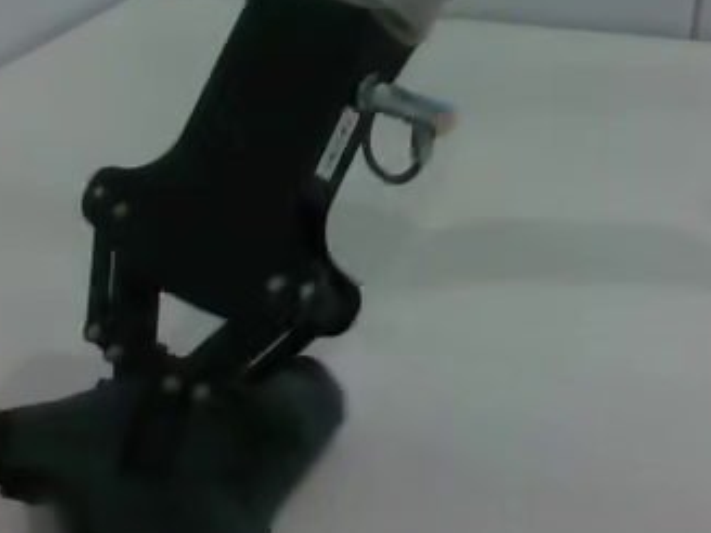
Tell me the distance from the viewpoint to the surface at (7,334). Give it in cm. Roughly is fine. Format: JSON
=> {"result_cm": 50}
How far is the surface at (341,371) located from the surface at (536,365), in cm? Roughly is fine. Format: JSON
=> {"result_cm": 7}
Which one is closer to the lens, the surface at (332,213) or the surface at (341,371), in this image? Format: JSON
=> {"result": "surface at (341,371)"}
